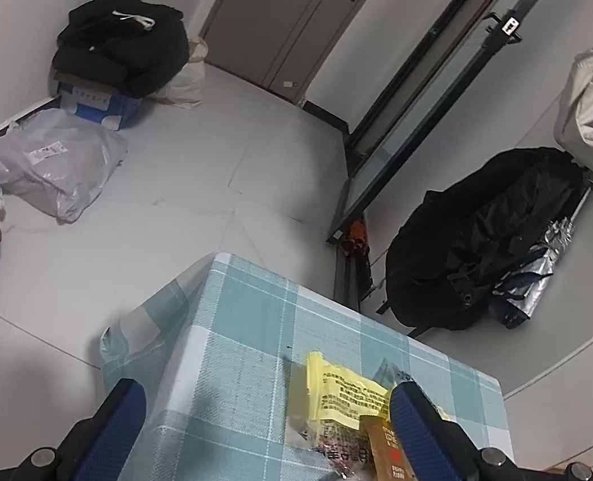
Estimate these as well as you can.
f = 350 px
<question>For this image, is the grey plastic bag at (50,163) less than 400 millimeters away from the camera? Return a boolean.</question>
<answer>False</answer>
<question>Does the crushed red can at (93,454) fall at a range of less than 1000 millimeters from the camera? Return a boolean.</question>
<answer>I don't see the crushed red can anywhere in the frame.</answer>
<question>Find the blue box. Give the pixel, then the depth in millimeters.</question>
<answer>(103,107), 1021 millimeters</answer>
